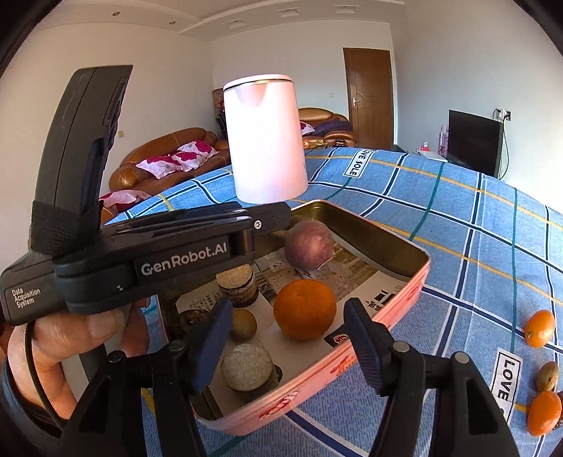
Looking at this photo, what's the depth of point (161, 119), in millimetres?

Estimated at 2693 millimetres.

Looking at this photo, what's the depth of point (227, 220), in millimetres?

Estimated at 86 millimetres.

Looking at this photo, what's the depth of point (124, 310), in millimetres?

Estimated at 85 millimetres.

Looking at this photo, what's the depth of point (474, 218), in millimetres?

Estimated at 240 millimetres.

